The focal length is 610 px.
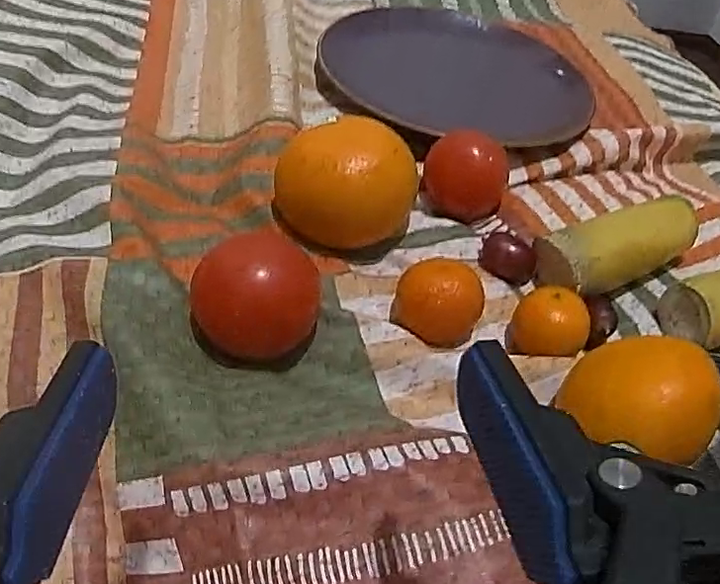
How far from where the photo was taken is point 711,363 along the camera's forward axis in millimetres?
195

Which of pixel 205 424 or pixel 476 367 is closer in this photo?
pixel 476 367

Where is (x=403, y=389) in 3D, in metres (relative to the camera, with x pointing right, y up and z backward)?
(0.017, -0.039, -0.236)

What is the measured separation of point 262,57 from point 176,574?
1.032 feet

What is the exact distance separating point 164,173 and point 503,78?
0.840ft

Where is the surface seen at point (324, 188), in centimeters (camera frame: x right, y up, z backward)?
(-1.5, 4.6, -26.5)

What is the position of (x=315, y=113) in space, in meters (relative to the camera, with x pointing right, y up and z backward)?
(-0.027, 0.108, -0.357)

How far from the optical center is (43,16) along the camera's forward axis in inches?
13.74

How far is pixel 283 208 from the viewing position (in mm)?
277

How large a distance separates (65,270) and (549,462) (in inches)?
8.46

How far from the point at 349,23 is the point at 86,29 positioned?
0.193 metres

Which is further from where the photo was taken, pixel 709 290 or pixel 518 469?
pixel 709 290

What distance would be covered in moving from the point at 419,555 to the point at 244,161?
221 mm

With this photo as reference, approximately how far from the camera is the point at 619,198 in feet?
1.122

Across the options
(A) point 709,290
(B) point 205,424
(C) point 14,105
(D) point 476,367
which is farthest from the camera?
(C) point 14,105

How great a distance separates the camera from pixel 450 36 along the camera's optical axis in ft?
1.445

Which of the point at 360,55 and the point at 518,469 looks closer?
the point at 518,469

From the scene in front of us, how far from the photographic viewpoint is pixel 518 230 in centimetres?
30.7

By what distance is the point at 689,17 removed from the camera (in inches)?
76.07

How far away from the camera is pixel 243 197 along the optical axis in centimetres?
30.1

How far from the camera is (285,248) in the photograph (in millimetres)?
231

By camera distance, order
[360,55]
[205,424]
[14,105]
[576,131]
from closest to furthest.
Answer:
[205,424], [14,105], [576,131], [360,55]

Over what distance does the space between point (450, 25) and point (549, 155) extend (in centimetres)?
16.4
